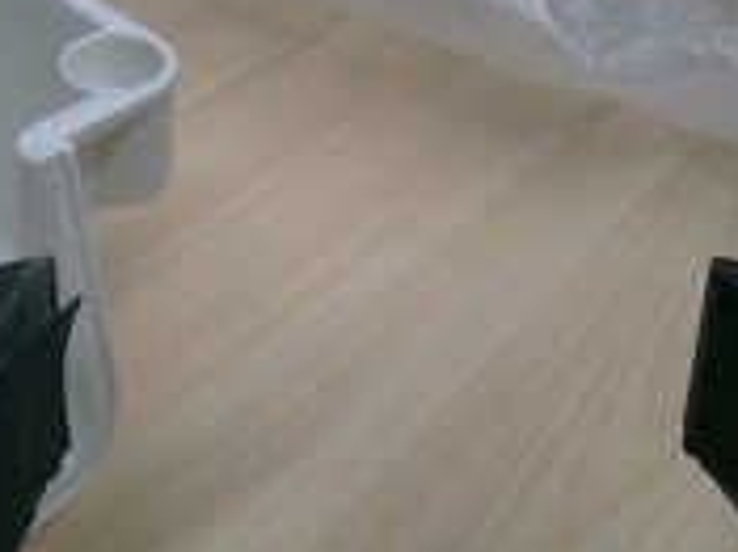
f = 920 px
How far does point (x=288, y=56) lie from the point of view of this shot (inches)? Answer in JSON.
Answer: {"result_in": 11.6}
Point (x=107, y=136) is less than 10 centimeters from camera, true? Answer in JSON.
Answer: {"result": false}
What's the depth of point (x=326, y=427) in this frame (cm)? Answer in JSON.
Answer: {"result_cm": 20.4}
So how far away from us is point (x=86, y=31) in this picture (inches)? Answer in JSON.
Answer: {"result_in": 6.2}
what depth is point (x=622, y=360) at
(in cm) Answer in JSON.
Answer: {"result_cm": 23.1}
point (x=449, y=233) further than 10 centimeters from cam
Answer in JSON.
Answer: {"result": true}
